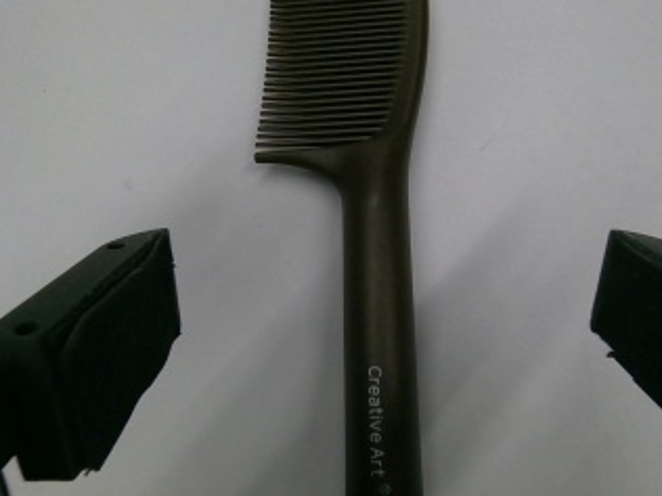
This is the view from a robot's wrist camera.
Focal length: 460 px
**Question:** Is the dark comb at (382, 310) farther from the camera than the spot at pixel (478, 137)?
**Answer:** no

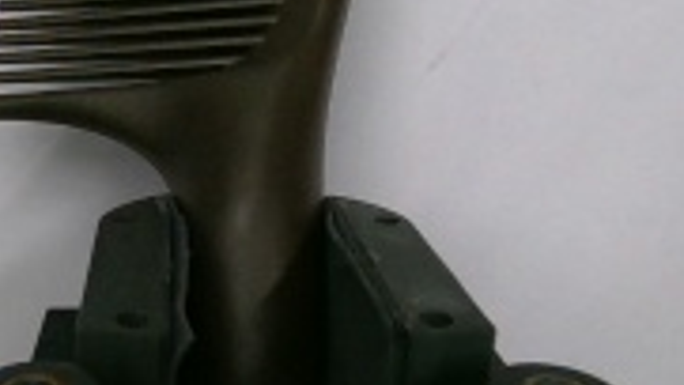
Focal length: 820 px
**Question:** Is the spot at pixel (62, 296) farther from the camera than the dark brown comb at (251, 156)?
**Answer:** yes

